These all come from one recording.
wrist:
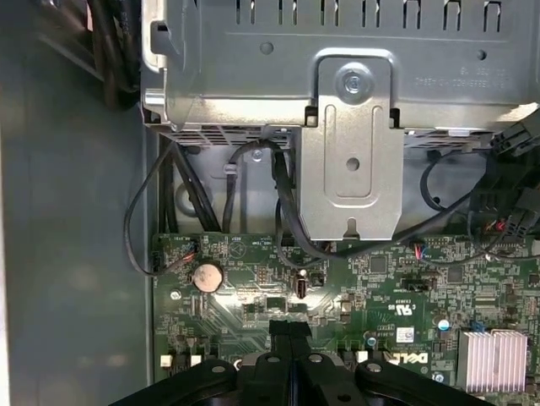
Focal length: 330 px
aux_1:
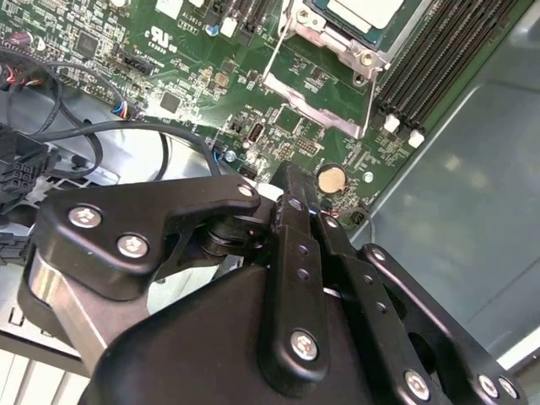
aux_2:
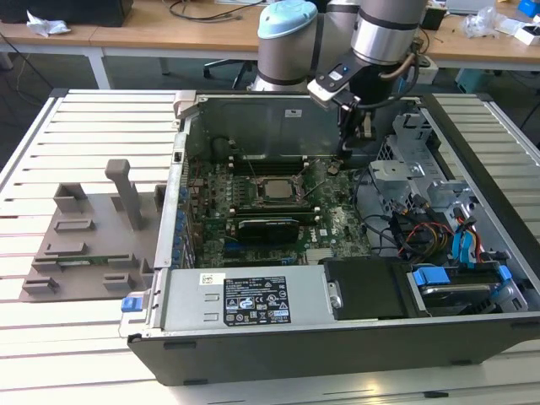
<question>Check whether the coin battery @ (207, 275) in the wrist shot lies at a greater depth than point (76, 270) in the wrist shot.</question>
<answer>yep</answer>
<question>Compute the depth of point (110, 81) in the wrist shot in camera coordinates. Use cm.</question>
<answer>approximately 14.9 centimetres</answer>
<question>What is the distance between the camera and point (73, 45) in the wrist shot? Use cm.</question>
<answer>approximately 13.4 centimetres</answer>
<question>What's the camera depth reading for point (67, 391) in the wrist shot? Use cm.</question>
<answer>approximately 13.3 centimetres</answer>
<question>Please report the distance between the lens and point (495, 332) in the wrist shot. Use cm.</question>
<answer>approximately 24.6 centimetres</answer>
